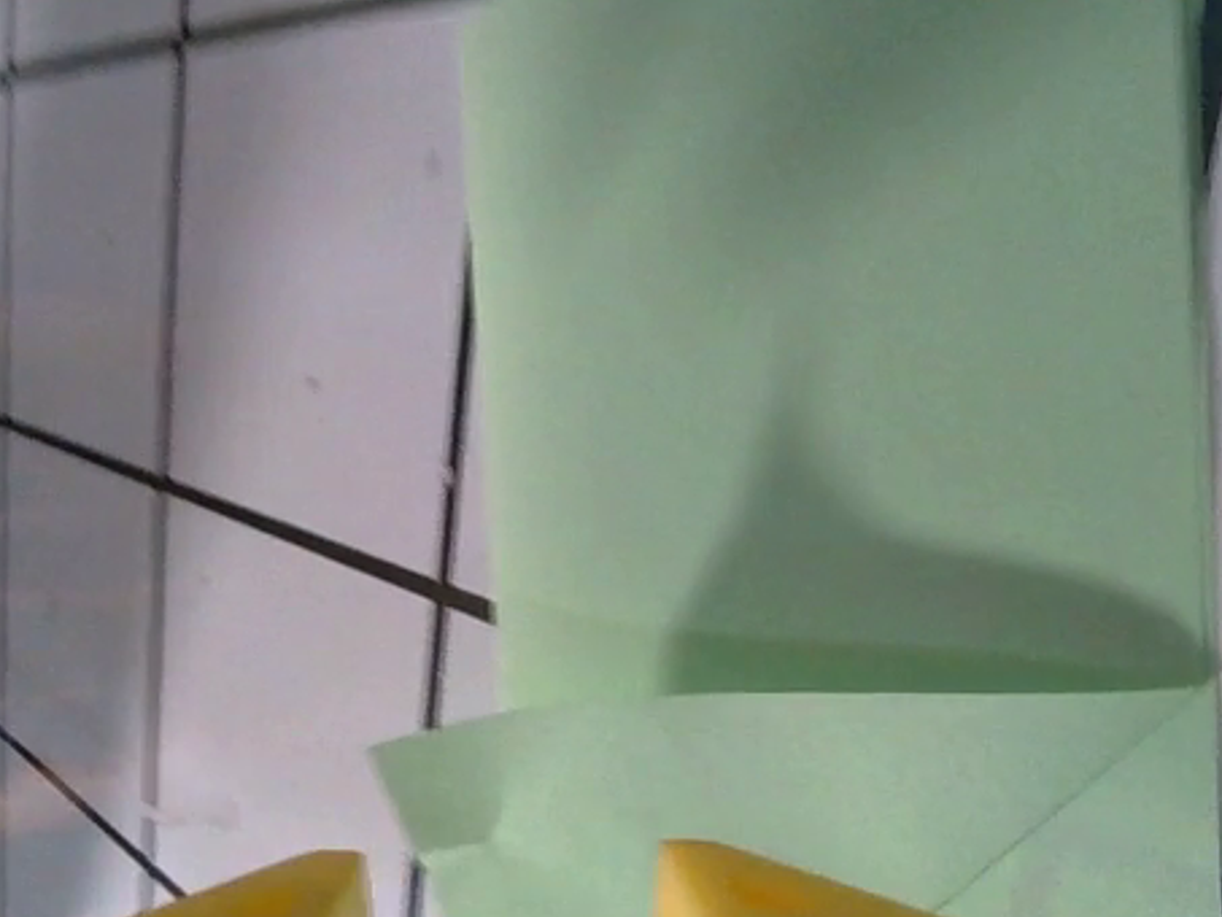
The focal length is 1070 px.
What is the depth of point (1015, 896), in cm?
12.0
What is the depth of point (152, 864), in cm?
27.2
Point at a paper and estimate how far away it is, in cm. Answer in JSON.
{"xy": [829, 141], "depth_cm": 12.9}
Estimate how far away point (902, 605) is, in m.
0.13
